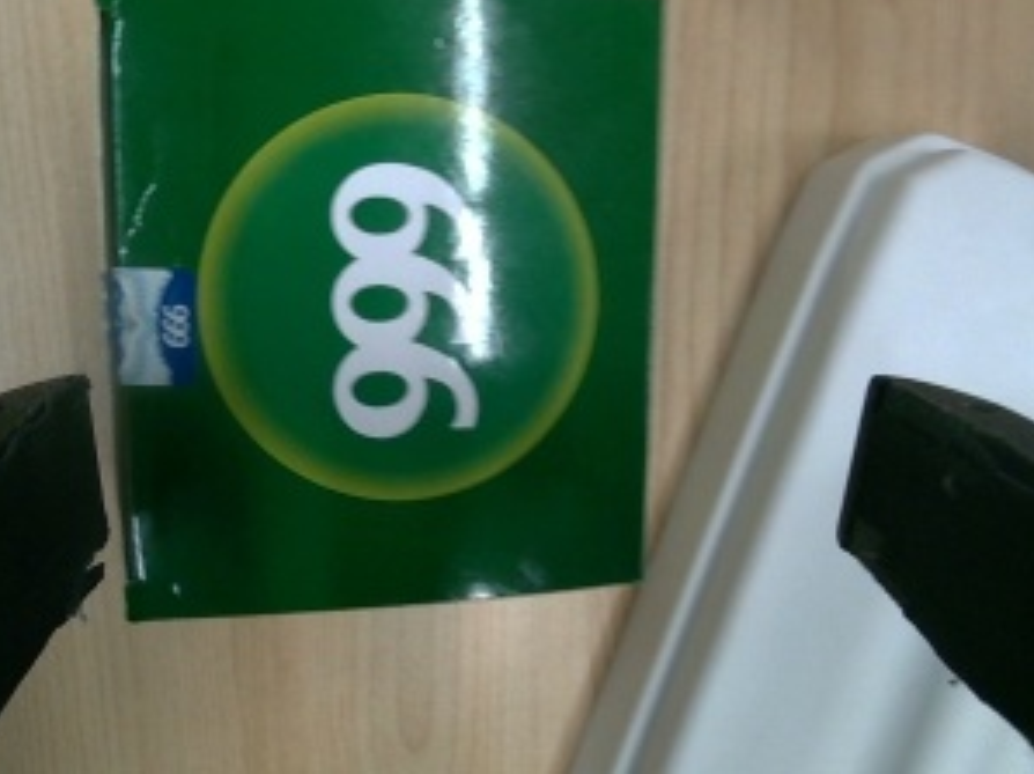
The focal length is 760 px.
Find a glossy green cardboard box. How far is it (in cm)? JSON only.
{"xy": [379, 130], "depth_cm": 9.8}
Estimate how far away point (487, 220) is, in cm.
10.2
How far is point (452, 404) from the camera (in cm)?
10.4
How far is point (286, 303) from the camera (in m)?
0.10
